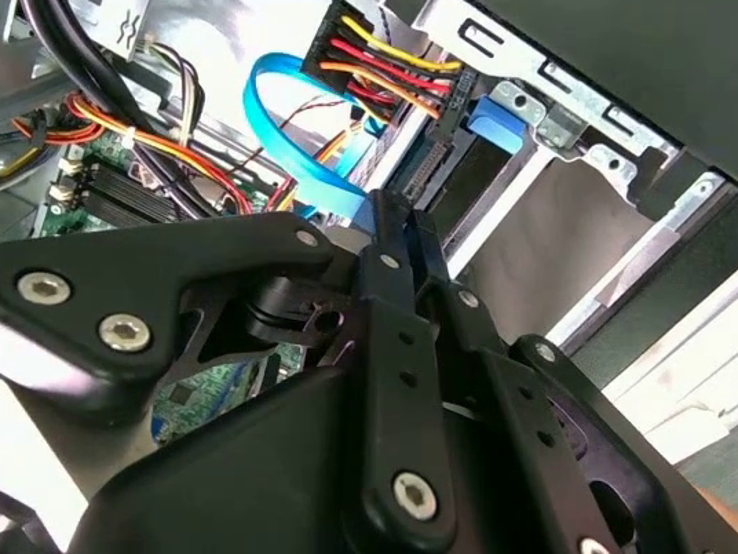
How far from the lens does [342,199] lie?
168 millimetres

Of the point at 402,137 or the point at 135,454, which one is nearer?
the point at 135,454

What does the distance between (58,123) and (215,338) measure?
0.829 feet

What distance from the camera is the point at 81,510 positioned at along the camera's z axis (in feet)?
0.201

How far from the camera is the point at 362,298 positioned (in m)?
0.104

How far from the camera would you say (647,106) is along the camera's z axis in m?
0.142

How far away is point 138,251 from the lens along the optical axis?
0.085 meters

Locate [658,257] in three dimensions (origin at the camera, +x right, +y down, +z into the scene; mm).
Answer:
(89, -6, 169)

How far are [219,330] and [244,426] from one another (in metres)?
0.041

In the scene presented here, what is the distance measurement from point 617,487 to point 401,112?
0.485 ft

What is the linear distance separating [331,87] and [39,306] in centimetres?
12.4

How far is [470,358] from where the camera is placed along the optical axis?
0.105 m

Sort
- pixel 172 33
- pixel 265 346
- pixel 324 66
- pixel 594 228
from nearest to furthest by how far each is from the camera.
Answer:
1. pixel 265 346
2. pixel 324 66
3. pixel 594 228
4. pixel 172 33

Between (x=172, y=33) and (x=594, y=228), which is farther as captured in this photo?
(x=172, y=33)

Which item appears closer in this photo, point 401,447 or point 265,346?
point 401,447

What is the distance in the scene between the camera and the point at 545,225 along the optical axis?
0.278m

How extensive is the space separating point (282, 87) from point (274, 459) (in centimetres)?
27.8

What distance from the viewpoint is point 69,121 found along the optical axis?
11.61 inches

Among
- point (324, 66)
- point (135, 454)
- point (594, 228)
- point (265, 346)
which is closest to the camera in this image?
point (135, 454)

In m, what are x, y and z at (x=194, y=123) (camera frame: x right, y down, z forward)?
(-0.085, -0.075, 0.262)

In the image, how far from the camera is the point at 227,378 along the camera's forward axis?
1.353 feet

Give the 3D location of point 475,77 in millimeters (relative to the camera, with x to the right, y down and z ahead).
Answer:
(29, -54, 146)

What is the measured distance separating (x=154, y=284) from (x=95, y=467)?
27 millimetres
